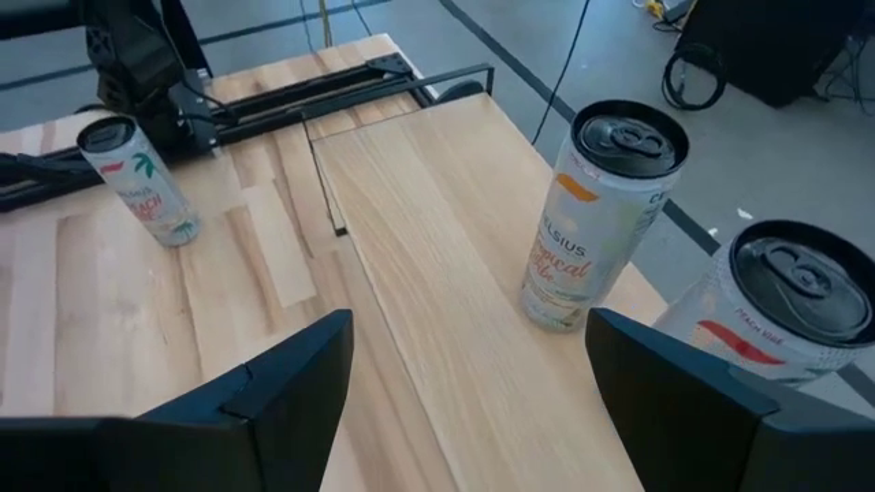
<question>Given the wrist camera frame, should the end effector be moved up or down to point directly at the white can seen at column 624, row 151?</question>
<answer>up</answer>
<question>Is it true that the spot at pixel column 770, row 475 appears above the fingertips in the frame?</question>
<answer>no</answer>
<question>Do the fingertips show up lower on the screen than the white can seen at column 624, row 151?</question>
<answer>yes</answer>
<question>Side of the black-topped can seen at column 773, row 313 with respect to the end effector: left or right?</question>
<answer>right</answer>
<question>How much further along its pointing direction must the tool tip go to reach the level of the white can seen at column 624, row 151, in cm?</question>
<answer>about 11.3 cm</answer>
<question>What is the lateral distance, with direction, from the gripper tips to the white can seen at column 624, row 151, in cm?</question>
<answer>7.8 cm right</answer>
